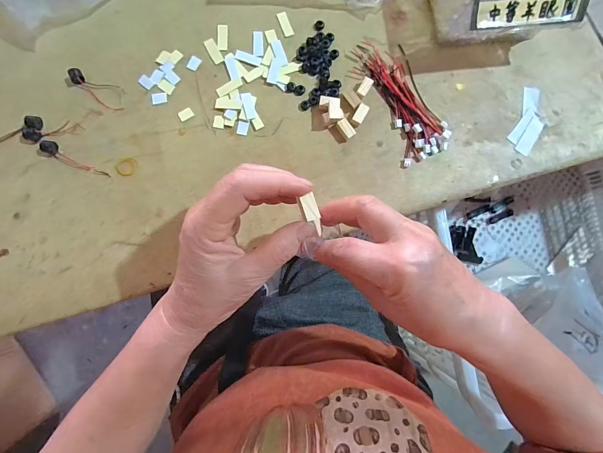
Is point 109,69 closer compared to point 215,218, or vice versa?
point 215,218

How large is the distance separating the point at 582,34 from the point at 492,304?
1.217ft

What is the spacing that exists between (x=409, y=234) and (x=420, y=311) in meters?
0.05

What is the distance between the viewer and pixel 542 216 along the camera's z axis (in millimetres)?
776

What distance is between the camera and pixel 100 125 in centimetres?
30.5

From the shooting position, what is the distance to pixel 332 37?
1.093 ft

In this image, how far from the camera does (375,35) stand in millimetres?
340

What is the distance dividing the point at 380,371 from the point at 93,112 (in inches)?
15.51

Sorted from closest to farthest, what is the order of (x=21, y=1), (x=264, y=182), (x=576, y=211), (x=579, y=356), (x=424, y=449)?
(x=264, y=182) < (x=424, y=449) < (x=21, y=1) < (x=579, y=356) < (x=576, y=211)

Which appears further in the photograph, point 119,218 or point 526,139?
point 526,139

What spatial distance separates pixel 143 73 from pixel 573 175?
99.1 centimetres

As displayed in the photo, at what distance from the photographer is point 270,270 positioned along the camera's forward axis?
0.21 m

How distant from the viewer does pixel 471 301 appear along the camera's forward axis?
202 mm

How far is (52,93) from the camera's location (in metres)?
0.30

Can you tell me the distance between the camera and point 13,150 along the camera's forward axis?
298mm

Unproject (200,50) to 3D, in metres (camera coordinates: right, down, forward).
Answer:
(-0.106, -0.185, 0.323)

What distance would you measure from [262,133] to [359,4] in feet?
0.60

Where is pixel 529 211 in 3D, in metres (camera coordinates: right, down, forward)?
(0.573, -0.037, 0.772)

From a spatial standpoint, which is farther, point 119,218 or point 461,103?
point 461,103

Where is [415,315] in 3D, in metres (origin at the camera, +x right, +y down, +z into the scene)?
(0.072, 0.057, 0.195)

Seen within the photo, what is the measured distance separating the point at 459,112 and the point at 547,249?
0.65 metres

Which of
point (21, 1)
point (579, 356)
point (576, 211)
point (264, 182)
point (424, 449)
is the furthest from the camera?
point (576, 211)

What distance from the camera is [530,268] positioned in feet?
2.47
